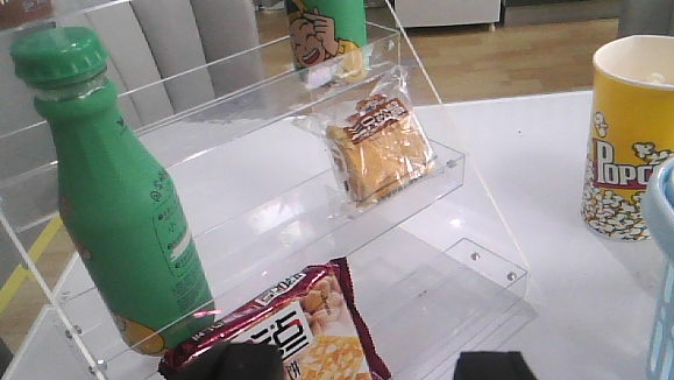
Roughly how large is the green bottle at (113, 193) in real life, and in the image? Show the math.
True size ≈ 19.5 cm
Edges: (33, 33), (185, 337)
Apparent size = √((185 − 33)² + (337 − 33)²) = 340 px
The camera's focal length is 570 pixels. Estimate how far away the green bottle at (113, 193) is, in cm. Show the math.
Distance = focal length × true size ÷ apparent size = 570 × 19.5 ÷ 340 = 32.7 cm
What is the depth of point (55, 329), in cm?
56.5
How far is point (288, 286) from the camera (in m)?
0.402
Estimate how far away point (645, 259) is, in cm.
57.7
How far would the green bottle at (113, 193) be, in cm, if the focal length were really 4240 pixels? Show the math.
Distance = focal length × true size ÷ apparent size = 4240 × 19.5 ÷ 340 = 243.2 cm
